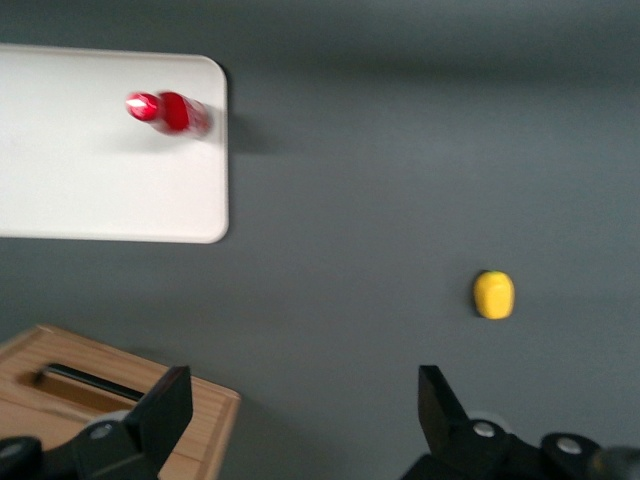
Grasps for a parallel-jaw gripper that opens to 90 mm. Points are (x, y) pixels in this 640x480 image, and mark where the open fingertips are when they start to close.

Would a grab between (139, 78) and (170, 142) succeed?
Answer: Yes

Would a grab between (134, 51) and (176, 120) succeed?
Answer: No

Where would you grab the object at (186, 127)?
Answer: [[156, 132], [161, 88]]

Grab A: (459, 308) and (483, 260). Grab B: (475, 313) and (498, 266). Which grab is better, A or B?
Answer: B

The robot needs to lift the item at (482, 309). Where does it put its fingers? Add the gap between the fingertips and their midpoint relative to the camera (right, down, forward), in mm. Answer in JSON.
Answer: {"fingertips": [[462, 296], [516, 285]], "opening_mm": 90, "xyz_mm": [264, 81, 616]}

